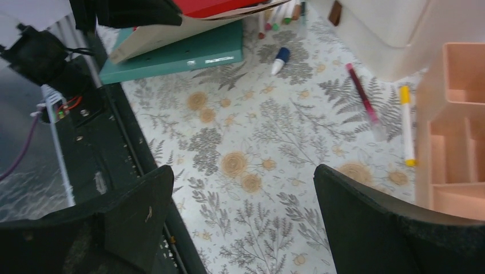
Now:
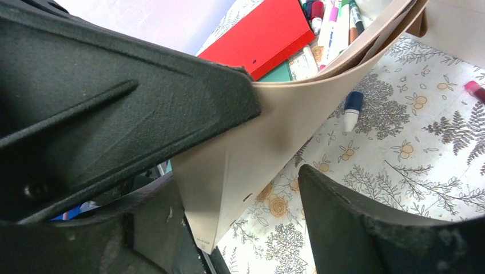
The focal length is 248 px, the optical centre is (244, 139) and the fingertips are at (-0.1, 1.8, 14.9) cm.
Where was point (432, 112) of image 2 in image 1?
[325, 76]
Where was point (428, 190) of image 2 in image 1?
[308, 119]
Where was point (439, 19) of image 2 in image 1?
[347, 20]
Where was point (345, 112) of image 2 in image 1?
[274, 60]
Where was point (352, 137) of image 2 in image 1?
[273, 79]
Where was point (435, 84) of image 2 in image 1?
[332, 60]
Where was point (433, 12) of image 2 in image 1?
[347, 15]
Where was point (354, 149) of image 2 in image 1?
[273, 87]
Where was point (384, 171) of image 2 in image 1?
[287, 104]
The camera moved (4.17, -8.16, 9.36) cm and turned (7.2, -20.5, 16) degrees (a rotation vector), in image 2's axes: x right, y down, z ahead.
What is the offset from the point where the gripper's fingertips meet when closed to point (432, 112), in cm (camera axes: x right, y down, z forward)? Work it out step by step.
Match in image 1: (325, 76)
Lens distortion: small
Corrected for the turn = (325, 76) rotated by (-7.2, 20.5, -16) degrees = (414, 63)
Shift in y = 63 - 112 = -49 px
Pixels from centre = 63 - 139 = -76 px
Depth = (focal length * move down - pixels from centre * move ahead) / shift = (248 * (-8.16) - (-76) * 9.36) / (-49) = (-2023.68 - (-711.36)) / (-49) = -1312.32 / (-49) = 26.8 cm
Right of the camera ≈ 20.6 cm
Down from the camera ≈ -3.0 cm
Offset = (right, down, depth) - fingertips = (20.6, -3.0, 26.8) - (-0.1, 1.8, 14.9) = (20.7, -4.8, 11.9) cm
Would the fingertips close on that exact spot? no
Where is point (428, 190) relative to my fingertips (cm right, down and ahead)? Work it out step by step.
Match in image 1: (308, 119)
Lens distortion: small
Corrected for the turn = (308, 119) rotated by (-7.2, 20.5, -16) degrees = (410, 116)
Shift in y = 116 - 190 = -74 px
Pixels from centre = 116 - 139 = -23 px
Depth = (focal length * move down - pixels from centre * move ahead) / shift = (248 * (-8.16) - (-23) * 9.36) / (-74) = (-2023.68 - (-215.28)) / (-74) = -1808.4 / (-74) = 24.4 cm
Right of the camera ≈ 18.4 cm
Down from the camera ≈ 5.0 cm
Offset = (right, down, depth) - fingertips = (18.4, 5.0, 24.4) - (-0.1, 1.8, 14.9) = (18.5, 3.2, 9.5) cm
Would the fingertips close on that exact spot? no
